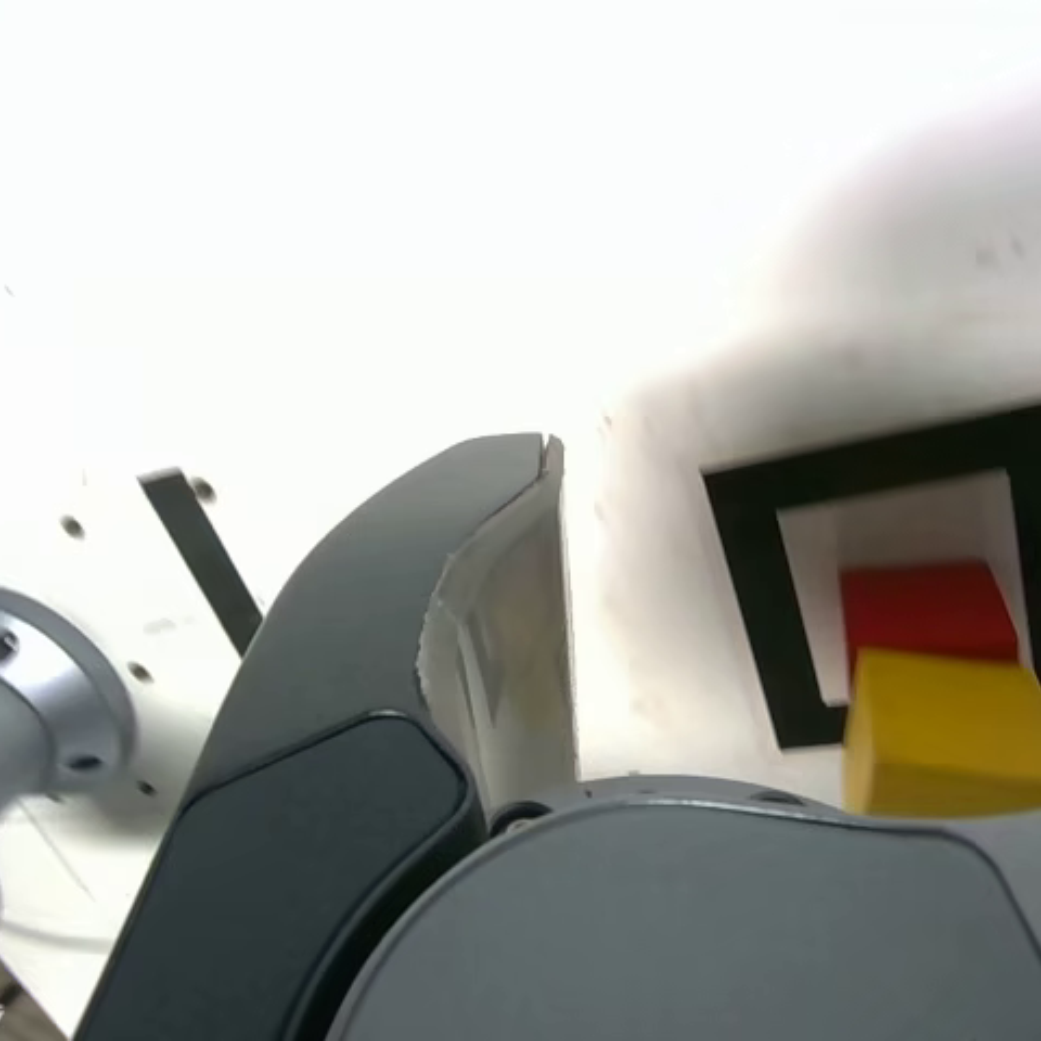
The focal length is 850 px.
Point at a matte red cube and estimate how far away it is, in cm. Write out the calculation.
Pixel: (929, 608)
Opposite edges: (846, 623), (1006, 608)
Size in pixels = sqrt((1006 - 846)^2 + (623 - 608)^2) = 161 px
Actual size: about 4.0 cm
Depth = focal length * actual size / size in pixels = 850 * 4.0 / 161 = 21.1 cm
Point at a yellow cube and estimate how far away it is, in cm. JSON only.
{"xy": [953, 736], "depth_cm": 18.7}
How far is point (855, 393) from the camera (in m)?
0.225
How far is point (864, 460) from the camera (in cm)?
23.3
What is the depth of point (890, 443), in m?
0.229
